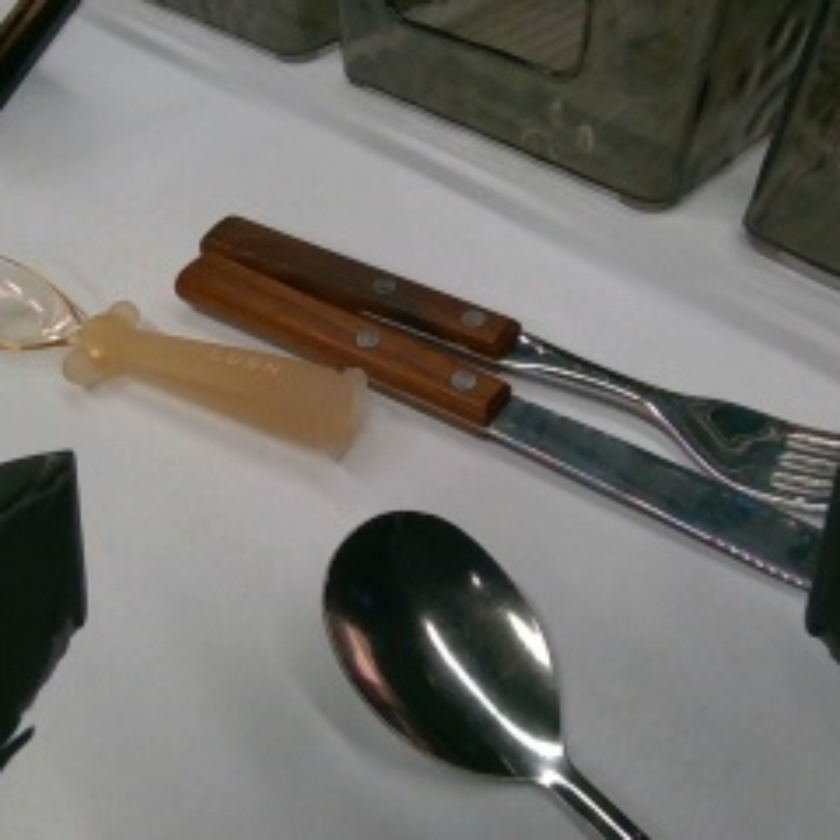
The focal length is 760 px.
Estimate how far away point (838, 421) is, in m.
0.170
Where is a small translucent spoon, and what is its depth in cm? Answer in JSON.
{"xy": [187, 369], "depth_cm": 18.6}
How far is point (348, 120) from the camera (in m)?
0.279
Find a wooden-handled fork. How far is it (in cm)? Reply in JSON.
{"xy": [467, 323], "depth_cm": 18.7}
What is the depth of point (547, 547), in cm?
15.5
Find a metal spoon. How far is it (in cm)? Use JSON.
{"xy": [439, 638], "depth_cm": 13.0}
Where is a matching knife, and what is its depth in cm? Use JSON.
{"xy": [379, 358], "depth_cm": 18.3}
